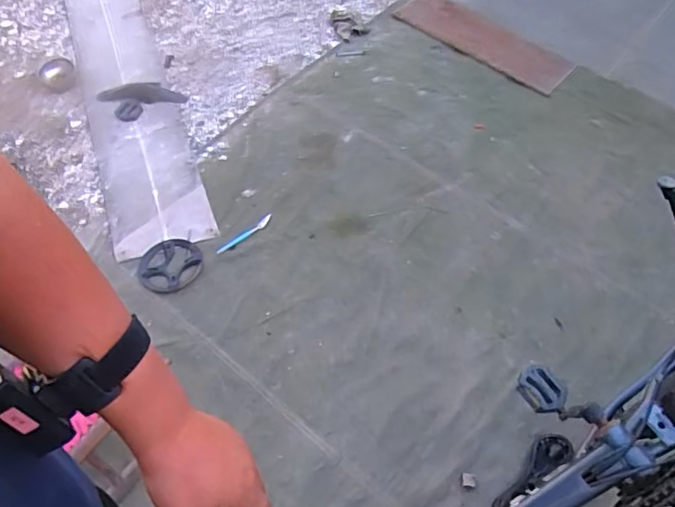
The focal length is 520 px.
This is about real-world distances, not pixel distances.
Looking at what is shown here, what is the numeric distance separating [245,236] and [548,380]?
0.94 metres

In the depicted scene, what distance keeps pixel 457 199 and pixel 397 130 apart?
12.74 inches

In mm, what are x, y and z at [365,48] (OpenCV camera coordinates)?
(104, -772, 1956)

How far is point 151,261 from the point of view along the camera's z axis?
1502mm

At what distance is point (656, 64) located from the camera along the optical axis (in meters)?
1.86

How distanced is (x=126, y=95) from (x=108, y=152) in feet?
0.90

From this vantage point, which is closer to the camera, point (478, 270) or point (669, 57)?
point (478, 270)

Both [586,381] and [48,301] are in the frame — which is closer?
[48,301]

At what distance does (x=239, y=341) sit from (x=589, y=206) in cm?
108.0

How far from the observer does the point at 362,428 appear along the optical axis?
4.120ft

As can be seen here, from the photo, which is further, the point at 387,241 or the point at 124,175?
the point at 124,175

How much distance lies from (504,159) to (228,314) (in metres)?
0.98

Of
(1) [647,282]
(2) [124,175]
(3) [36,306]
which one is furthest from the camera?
(2) [124,175]

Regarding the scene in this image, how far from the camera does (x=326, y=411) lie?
127.8 centimetres

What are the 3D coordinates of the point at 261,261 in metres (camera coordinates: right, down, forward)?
(-0.218, 0.024, 1.503)

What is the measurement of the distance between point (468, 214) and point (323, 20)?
103.7 centimetres

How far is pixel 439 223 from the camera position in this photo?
1.54 m

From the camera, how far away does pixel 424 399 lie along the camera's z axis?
127.6cm

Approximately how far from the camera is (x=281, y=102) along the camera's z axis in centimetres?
184.3

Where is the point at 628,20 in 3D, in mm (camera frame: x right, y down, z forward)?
(1063, -851, 1897)

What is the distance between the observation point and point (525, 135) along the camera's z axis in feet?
5.49

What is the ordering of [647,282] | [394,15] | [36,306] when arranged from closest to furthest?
[36,306] < [647,282] < [394,15]

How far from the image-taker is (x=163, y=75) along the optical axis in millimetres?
2028
